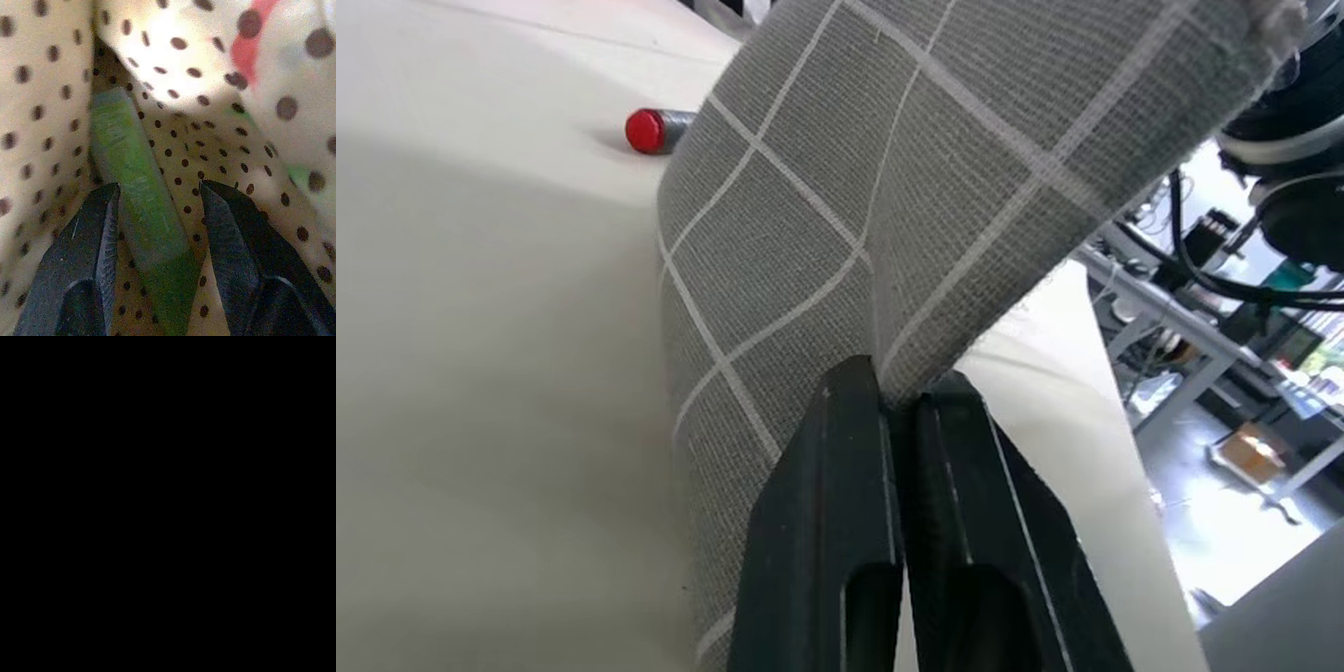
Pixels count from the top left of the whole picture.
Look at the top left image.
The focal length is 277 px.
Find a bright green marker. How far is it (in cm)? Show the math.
Position in the image: (138, 190)
Edges: (122, 221), (172, 202)
Size in the image = sqrt((172 - 122)**2 + (221 - 202)**2) = 53 px
Real size ~ 2.3 cm
Depth = focal length * real size / size in the image = 277 * 2.3 / 53 = 12.0 cm
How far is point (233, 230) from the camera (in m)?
0.073
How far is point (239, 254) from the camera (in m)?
0.068
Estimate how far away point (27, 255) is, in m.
0.081
